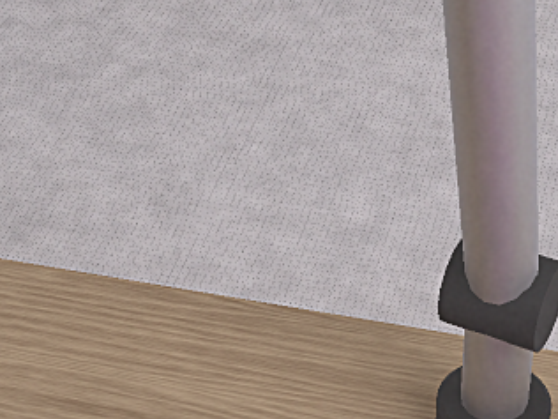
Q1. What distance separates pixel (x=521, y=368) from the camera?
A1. 107 centimeters

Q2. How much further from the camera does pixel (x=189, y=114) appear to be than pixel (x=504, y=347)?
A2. 175 centimeters

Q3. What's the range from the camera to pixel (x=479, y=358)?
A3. 107 centimeters

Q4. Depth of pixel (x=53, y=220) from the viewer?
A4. 257 centimeters

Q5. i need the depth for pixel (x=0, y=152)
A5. 273 centimeters

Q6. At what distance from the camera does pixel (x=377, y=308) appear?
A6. 236 centimeters

